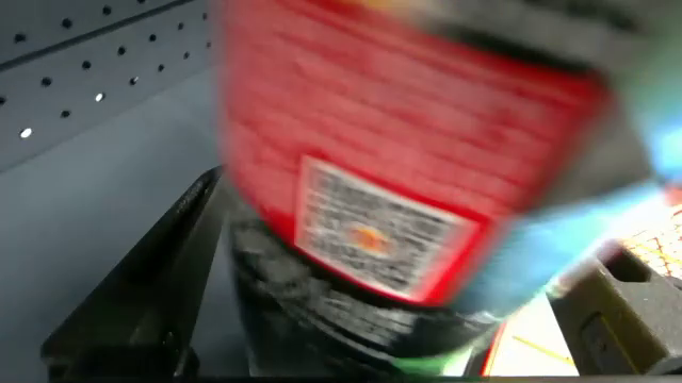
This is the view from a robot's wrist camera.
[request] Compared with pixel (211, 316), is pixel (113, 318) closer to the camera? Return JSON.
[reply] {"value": true}
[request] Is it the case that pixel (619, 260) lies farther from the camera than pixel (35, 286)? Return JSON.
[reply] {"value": false}
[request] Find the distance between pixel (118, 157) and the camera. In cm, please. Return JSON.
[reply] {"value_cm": 24}
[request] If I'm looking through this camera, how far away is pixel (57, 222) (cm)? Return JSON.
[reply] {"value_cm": 20}
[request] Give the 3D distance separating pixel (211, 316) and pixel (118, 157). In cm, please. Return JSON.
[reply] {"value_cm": 13}
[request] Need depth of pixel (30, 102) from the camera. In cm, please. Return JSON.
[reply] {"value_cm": 22}
